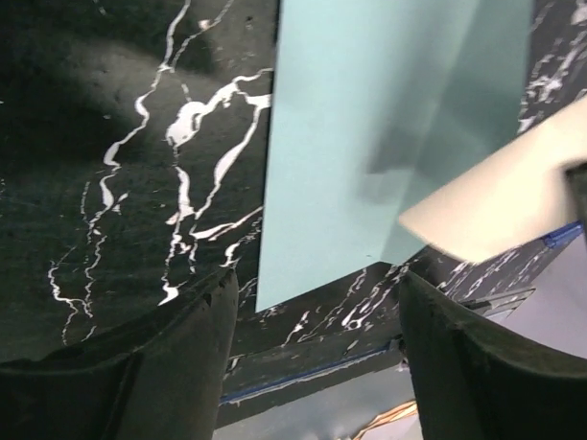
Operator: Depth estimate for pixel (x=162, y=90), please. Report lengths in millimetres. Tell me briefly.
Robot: Measured from the camera, pixel (x=162, y=90) is 152 mm away.
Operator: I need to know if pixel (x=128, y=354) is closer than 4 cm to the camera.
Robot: No
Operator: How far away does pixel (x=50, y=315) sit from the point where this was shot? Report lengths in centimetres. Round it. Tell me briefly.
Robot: Pixel (x=50, y=315) has a depth from the camera of 20 cm.
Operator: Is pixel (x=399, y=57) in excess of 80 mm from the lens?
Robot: Yes
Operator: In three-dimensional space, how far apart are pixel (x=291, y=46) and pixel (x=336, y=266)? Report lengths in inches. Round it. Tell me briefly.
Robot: Taking depth into account, pixel (x=291, y=46) and pixel (x=336, y=266) are 7 in apart.
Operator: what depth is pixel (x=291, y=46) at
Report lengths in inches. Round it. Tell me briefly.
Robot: Pixel (x=291, y=46) sits 6 in from the camera.
